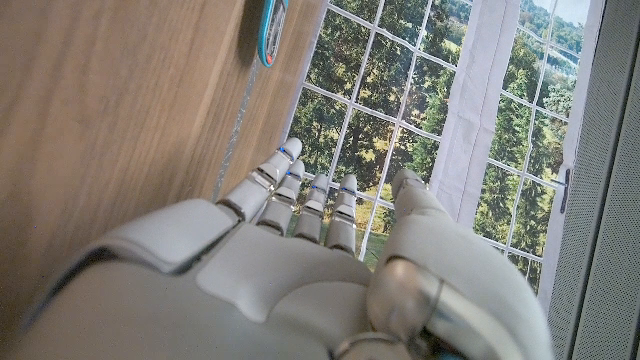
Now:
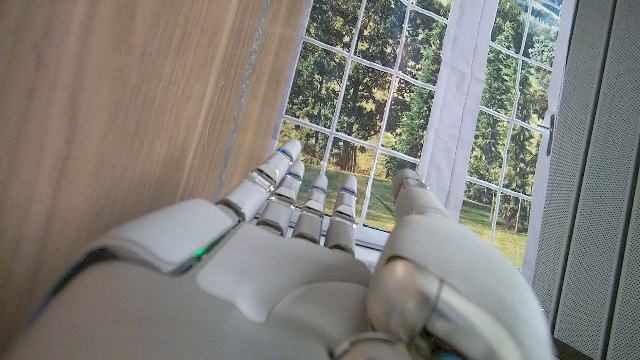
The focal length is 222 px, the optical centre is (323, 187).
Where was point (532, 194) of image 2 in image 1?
[543, 255]
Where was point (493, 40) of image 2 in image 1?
[505, 88]
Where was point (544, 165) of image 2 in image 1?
[557, 223]
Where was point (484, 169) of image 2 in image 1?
[490, 226]
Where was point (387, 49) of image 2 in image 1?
[390, 97]
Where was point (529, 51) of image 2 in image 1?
[544, 100]
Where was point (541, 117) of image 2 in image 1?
[555, 171]
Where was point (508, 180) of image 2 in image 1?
[517, 239]
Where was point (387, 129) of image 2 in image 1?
[387, 181]
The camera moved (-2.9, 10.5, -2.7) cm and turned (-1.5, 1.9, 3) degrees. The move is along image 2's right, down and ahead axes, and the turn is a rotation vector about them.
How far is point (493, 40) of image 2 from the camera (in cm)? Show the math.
In image 1: (505, 88)
Lens distortion: small, but non-square pixels can throw off triangulation
Estimated depth ≈ 66.5 cm
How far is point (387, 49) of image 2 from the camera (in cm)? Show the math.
In image 1: (390, 97)
Lens distortion: small, but non-square pixels can throw off triangulation
Estimated depth ≈ 60.2 cm
